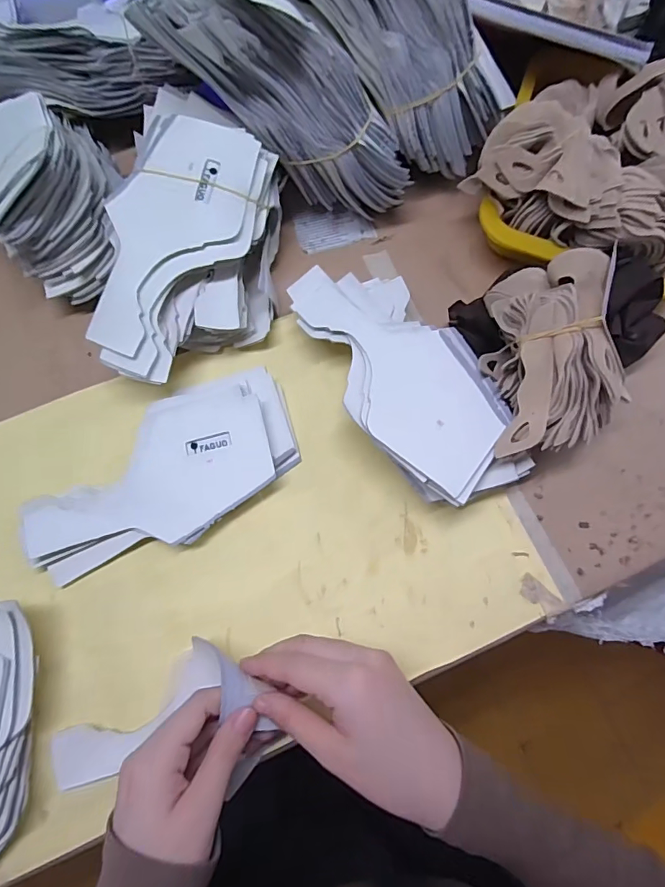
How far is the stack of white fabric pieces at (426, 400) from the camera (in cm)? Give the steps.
Endpoints: (316, 266), (465, 505)
Physical size ≈ 22.7 cm
Size in the image = sqrt((465 - 316)^2 + (505 - 266)^2) = 282 px
Focal length ≈ 470 px
Depth = focal length * physical size / size in the image = 470 * 22.7 / 282 = 37.8 cm
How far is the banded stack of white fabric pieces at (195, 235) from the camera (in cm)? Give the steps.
Endpoints: (195, 95), (152, 384)
Physical size ≈ 24.4 cm
Size in the image = sqrt((195 - 152)^2 + (384 - 95)^2) = 292 px
Depth = focal length * physical size / size in the image = 470 * 24.4 / 292 = 39.3 cm
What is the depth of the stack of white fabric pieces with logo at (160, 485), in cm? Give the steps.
Endpoints: (36, 567), (277, 385)
Physical size ≈ 23.7 cm
Size in the image = sqrt((277 - 36)^2 + (567 - 385)^2) = 302 px
Depth = focal length * physical size / size in the image = 470 * 23.7 / 302 = 36.9 cm
